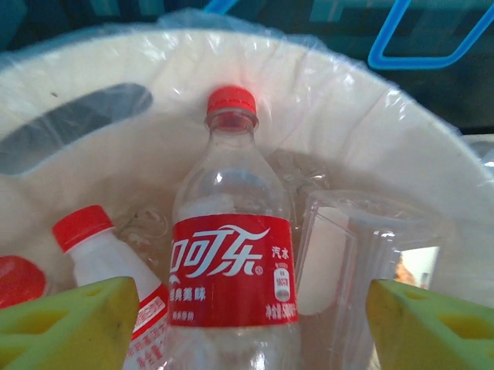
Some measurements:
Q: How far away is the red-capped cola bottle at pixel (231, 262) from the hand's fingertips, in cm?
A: around 3.1 cm
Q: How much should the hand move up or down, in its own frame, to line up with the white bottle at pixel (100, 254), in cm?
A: down by 3.9 cm
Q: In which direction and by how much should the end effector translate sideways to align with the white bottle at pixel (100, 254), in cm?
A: left by 8.5 cm
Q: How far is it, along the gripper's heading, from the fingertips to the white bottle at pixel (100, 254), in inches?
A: around 2.5 in
